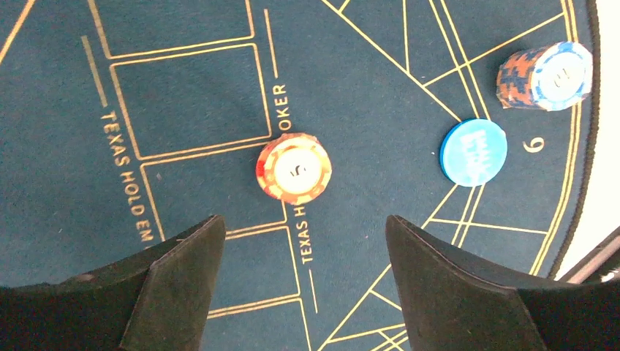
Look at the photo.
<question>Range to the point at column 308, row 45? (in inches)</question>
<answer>7.9</answer>
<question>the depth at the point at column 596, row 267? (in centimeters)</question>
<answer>29.2</answer>
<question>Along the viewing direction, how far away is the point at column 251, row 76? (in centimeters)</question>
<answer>20.1</answer>
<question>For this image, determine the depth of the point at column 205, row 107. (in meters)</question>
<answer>0.202</answer>
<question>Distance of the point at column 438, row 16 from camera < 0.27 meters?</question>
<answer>yes</answer>
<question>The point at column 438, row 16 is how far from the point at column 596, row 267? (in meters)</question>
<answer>0.278</answer>
